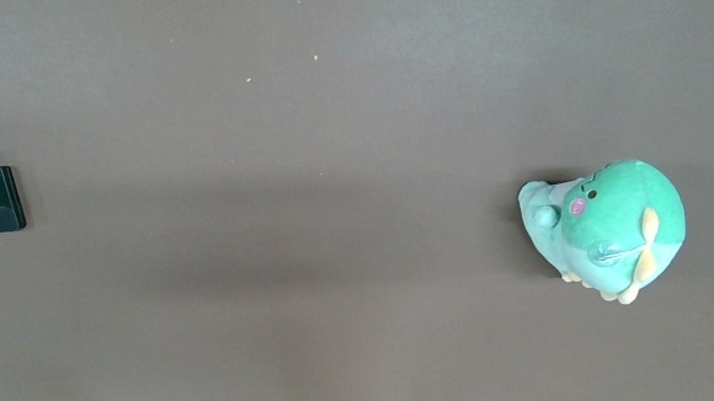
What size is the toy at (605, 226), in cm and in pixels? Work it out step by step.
Physical size: about 12.4 cm
Opposite edges: (593, 174), (624, 302)
Apparent size = sqrt((624 - 593)^2 + (302 - 174)^2) = 132 px
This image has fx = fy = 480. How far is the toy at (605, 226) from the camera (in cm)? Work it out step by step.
Depth = focal length * physical size / apparent size = 480 * 12.4 / 132 = 45.1 cm
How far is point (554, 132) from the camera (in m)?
0.555
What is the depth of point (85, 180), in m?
0.606
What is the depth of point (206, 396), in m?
0.703
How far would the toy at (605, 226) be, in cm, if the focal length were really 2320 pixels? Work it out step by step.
Depth = focal length * physical size / apparent size = 2320 * 12.4 / 132 = 217.9 cm
